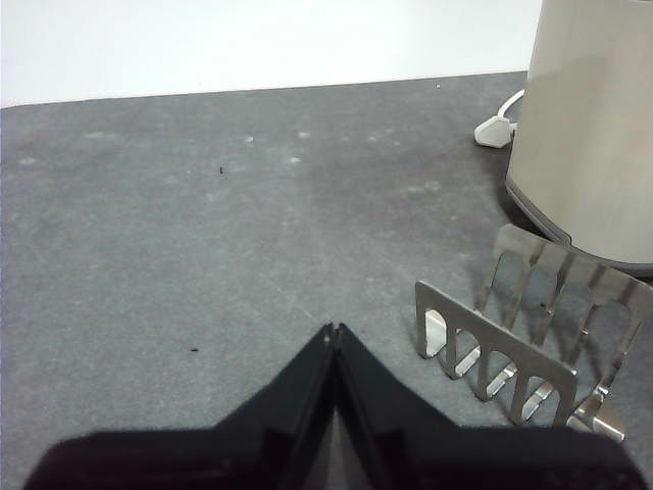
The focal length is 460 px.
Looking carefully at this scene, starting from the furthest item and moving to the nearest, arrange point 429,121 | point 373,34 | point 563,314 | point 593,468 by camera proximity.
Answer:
point 373,34 > point 429,121 > point 563,314 > point 593,468

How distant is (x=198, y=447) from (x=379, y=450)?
28 mm

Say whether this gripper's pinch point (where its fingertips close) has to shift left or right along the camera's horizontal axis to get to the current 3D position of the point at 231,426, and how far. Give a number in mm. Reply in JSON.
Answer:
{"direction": "left", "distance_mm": 17}

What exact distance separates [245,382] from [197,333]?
51mm

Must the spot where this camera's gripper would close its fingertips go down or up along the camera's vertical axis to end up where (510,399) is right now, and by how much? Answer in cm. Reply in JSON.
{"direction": "down", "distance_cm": 5.2}

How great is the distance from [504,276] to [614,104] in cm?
12.4

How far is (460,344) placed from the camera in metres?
0.266

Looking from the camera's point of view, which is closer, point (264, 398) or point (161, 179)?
point (264, 398)

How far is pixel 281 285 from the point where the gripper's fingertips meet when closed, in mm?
186

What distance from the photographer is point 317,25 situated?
660mm

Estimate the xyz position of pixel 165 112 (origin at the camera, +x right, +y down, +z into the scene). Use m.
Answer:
(-0.221, -0.174, 0.611)

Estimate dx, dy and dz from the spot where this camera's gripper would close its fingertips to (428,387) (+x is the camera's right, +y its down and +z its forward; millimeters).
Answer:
(49, 48, 111)

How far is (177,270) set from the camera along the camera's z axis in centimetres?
33.3

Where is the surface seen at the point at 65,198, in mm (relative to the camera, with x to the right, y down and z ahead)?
(-245, -43, 425)

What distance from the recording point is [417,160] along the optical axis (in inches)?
18.84

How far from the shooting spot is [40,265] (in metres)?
0.340

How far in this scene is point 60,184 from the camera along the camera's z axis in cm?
44.9

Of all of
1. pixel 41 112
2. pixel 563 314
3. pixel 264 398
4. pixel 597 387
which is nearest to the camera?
pixel 264 398

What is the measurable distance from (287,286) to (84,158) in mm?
320

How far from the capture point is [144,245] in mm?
359

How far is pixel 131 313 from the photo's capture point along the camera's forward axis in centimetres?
29.6

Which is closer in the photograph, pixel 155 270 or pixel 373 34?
pixel 155 270

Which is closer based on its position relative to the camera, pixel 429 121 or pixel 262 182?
pixel 262 182

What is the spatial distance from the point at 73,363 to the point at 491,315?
247mm

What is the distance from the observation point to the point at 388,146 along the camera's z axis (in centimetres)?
51.0

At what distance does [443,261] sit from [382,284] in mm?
53

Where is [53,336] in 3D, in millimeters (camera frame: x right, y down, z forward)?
(-169, 55, 281)
